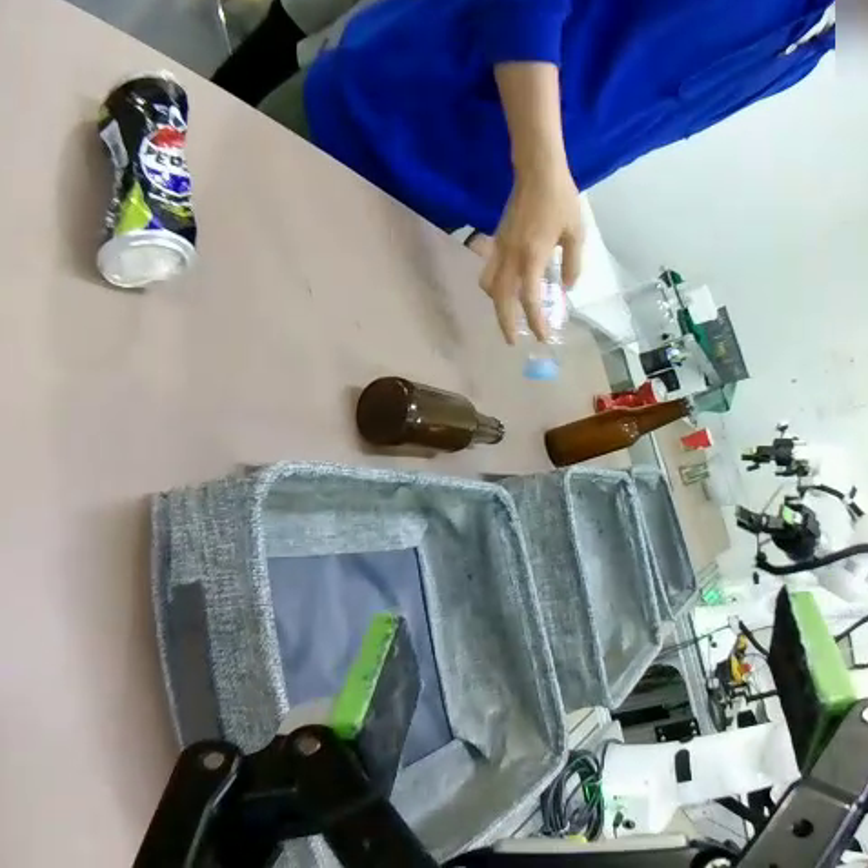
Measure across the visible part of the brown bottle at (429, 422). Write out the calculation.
Physical span ≈ 4.8 cm
Edge pixels: (428, 447), (432, 389)
Apparent span = √((432 - 428)² + (447 - 389)²) = 58 px
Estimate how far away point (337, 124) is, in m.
0.704
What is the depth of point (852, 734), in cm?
8.0
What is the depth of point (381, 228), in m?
0.637
